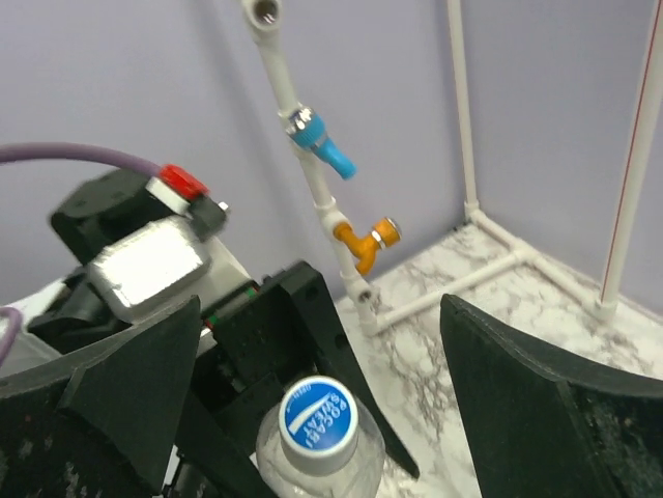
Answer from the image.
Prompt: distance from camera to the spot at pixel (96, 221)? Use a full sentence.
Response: From the lens, the spot at pixel (96, 221) is about 21.7 cm away.

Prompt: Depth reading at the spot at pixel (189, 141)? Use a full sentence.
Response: In this image, the depth of the spot at pixel (189, 141) is roughly 64.0 cm.

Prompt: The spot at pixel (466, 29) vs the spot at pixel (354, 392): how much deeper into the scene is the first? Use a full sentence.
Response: Depth-wise, the spot at pixel (466, 29) exceeds the spot at pixel (354, 392) by 51.2 cm.

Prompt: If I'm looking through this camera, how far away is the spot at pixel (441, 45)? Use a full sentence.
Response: The estimated depth of the spot at pixel (441, 45) from the camera is 76.8 cm.

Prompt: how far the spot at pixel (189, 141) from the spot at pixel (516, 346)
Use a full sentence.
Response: As the crow flies, the spot at pixel (189, 141) to the spot at pixel (516, 346) is 64.2 cm.

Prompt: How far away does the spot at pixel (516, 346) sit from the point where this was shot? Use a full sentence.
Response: Along the camera's viewing axis, the spot at pixel (516, 346) is 9.2 cm out.

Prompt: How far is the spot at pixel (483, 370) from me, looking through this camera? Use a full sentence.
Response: The estimated depth of the spot at pixel (483, 370) from the camera is 10.2 cm.

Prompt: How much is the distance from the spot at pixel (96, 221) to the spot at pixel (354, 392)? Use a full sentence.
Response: Taking depth into account, the spot at pixel (96, 221) and the spot at pixel (354, 392) are 16.6 cm apart.

